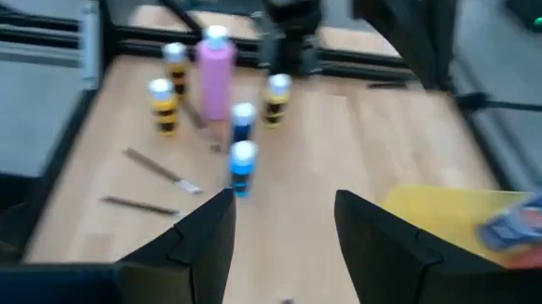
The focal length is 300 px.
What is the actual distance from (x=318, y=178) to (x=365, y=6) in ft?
1.095

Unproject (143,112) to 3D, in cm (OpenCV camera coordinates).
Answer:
(-22.2, -6.8, 51.8)

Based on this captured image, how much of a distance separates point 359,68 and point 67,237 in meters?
0.614

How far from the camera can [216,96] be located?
48.6 cm

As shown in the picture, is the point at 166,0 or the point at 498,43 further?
the point at 498,43

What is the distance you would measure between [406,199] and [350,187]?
0.084 meters

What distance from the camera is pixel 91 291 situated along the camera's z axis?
0.109 feet

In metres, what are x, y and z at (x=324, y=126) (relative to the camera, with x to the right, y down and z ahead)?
(0.099, -0.047, 0.565)

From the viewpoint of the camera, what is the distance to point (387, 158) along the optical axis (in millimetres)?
543

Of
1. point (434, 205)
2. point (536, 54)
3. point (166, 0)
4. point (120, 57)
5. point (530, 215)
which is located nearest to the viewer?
point (530, 215)

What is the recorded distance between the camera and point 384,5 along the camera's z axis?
175mm

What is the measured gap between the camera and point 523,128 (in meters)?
1.988

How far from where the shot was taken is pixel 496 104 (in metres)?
2.098

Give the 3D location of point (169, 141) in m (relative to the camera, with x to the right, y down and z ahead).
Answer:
(-0.166, -0.017, 0.491)

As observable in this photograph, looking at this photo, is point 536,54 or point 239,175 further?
point 536,54

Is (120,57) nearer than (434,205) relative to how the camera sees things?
No

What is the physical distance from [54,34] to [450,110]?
0.822 m

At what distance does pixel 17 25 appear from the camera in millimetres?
574

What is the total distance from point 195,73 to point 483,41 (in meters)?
2.894

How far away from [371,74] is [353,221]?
24.82 inches

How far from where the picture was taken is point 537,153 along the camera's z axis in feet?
6.135

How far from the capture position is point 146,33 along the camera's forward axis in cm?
61.5

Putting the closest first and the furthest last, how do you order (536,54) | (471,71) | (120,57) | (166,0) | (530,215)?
(530,215), (166,0), (120,57), (471,71), (536,54)
